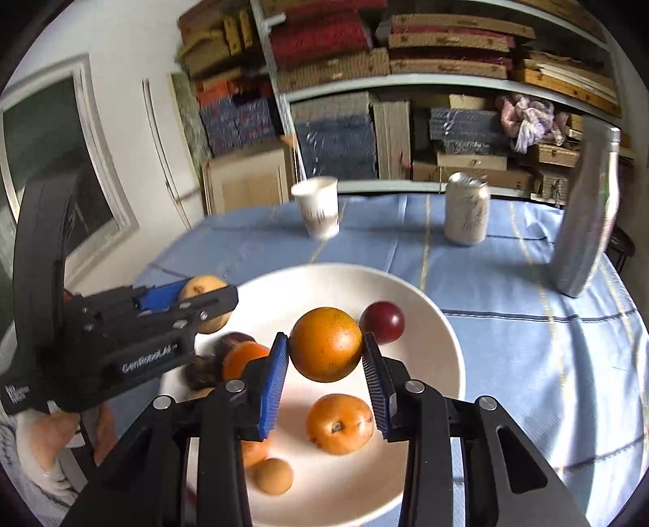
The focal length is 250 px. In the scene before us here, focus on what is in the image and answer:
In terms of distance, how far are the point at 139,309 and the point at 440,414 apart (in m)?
0.197

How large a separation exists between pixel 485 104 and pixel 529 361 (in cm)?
124.7

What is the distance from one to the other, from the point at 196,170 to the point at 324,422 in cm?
163.1

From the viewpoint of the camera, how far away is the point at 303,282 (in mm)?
279

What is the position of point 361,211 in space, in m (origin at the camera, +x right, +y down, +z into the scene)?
(0.063, -0.117, 0.438)

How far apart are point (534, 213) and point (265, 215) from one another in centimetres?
54.1

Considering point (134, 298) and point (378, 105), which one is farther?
point (378, 105)

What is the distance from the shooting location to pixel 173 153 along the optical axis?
3.741 ft

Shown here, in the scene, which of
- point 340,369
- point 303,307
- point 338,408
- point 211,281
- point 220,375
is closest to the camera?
point 340,369

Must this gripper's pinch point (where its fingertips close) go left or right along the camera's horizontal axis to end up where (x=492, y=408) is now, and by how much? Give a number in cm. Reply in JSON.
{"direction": "right", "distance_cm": 5.2}

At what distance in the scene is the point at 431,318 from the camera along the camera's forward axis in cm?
19.7

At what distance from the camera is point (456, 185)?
0.915 feet

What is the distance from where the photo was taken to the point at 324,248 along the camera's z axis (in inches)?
14.90

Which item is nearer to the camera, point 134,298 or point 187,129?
point 134,298

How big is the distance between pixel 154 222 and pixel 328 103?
1118mm

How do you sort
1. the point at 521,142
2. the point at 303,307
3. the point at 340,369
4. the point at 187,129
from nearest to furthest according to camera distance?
the point at 340,369 < the point at 303,307 < the point at 521,142 < the point at 187,129

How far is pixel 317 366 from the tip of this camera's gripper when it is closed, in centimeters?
2.3

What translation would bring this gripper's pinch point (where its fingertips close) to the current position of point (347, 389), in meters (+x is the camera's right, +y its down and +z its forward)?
(0.017, 0.057, 0.062)

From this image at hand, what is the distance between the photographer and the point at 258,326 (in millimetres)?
263

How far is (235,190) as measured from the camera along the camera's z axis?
1289 millimetres

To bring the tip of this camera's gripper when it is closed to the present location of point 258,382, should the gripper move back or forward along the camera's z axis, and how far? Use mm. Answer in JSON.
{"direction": "back", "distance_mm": 47}

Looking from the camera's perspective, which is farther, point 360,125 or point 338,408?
point 360,125

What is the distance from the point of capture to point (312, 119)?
1.064 m

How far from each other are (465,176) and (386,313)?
0.780 feet

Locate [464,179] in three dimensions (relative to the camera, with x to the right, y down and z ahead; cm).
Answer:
(18.5, -13.0, 28.2)

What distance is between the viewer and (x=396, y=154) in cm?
107.2

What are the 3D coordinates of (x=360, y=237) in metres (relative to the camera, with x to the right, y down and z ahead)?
(0.053, -0.061, 0.383)
